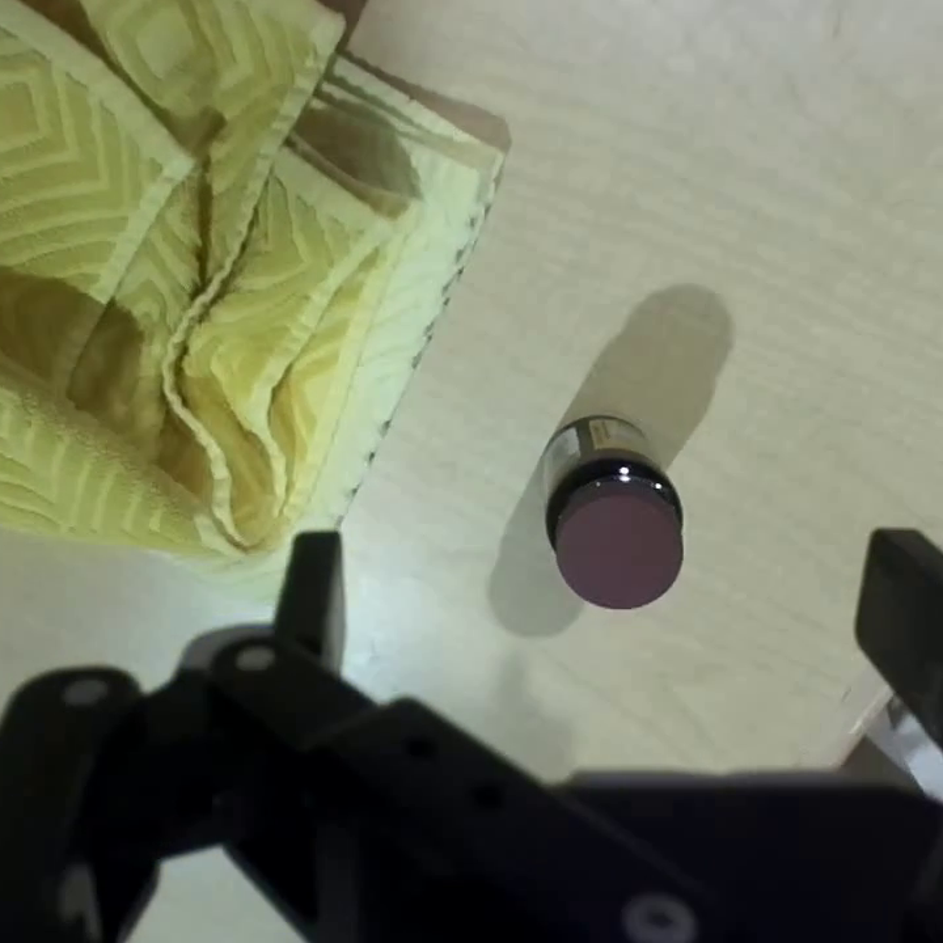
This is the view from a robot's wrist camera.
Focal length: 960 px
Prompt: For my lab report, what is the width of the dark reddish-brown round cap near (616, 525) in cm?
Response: 3.9

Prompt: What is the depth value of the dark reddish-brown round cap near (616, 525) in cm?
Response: 29.9

